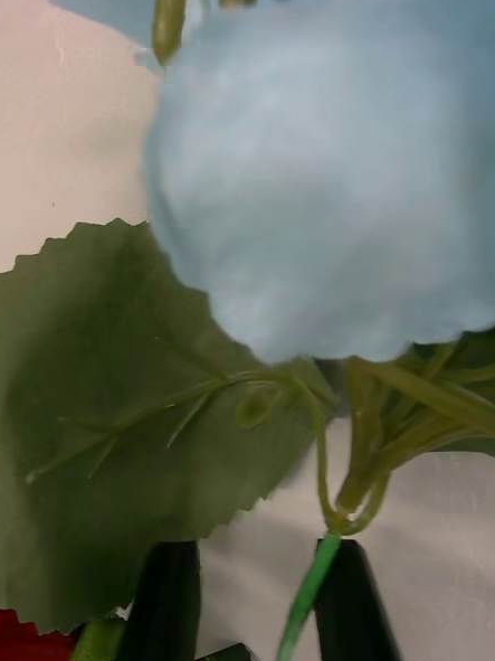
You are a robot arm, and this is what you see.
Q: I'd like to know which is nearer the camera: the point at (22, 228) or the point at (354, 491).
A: The point at (354, 491)
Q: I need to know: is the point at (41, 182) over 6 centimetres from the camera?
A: Yes
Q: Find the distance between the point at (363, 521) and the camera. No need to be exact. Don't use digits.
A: Eleven centimetres
